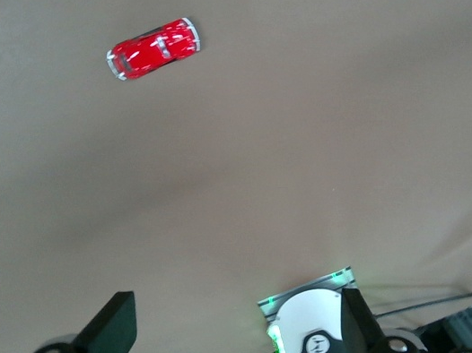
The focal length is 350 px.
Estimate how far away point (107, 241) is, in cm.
57.4
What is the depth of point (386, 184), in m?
0.605
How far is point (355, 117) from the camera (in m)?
0.540
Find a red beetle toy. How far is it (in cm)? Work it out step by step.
Pixel: (174, 40)
Edges: (110, 67), (197, 32)
Span in pixels = √((197 - 110)² + (67 - 32)²) = 94 px
Real span ≈ 12.2 cm
Depth = focal length × real span / span in pixels = 350 × 12.2 / 94 = 45.4 cm
